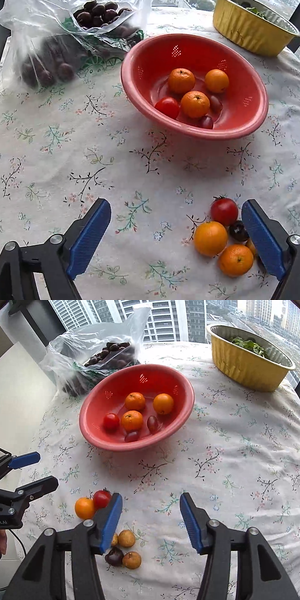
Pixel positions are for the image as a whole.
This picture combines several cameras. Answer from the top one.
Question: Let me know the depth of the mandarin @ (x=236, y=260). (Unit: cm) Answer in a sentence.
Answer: The mandarin @ (x=236, y=260) has a depth from the camera of 14.5 centimeters.

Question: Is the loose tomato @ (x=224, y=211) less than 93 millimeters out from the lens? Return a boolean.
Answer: false

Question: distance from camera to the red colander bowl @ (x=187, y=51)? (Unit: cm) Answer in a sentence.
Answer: In camera coordinates, the red colander bowl @ (x=187, y=51) has a depth of 26.2 centimeters.

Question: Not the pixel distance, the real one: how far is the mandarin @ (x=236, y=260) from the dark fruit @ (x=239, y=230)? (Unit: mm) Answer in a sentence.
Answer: In the real scene, the mandarin @ (x=236, y=260) and the dark fruit @ (x=239, y=230) are separated by 34 millimeters, point to point.

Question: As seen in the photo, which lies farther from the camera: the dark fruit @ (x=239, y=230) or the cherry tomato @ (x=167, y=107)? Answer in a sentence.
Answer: Of the dark fruit @ (x=239, y=230) and the cherry tomato @ (x=167, y=107), the more remote from the camera is the cherry tomato.

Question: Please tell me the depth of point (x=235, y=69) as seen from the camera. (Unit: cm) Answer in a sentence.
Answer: Measured from the camera, point (x=235, y=69) is 24.4 centimeters away.

